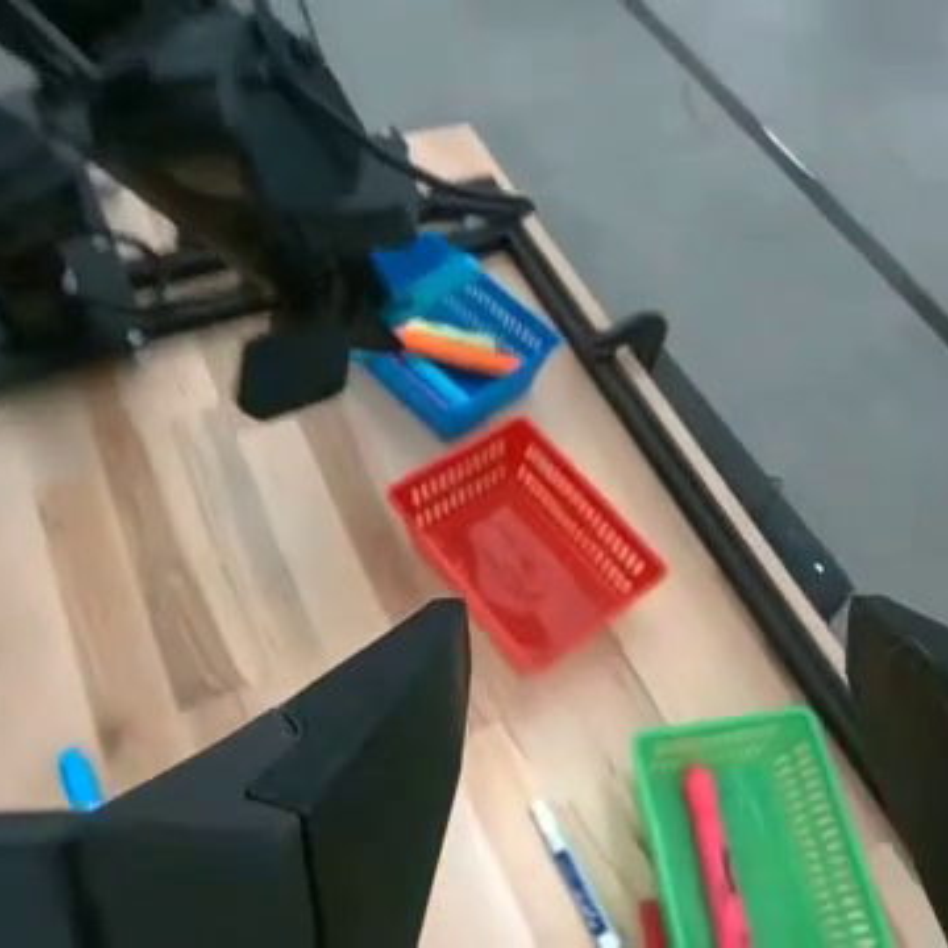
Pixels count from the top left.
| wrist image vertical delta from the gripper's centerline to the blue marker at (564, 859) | 31.7 cm down |
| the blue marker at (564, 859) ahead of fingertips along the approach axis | 28.1 cm |
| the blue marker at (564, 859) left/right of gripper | left |
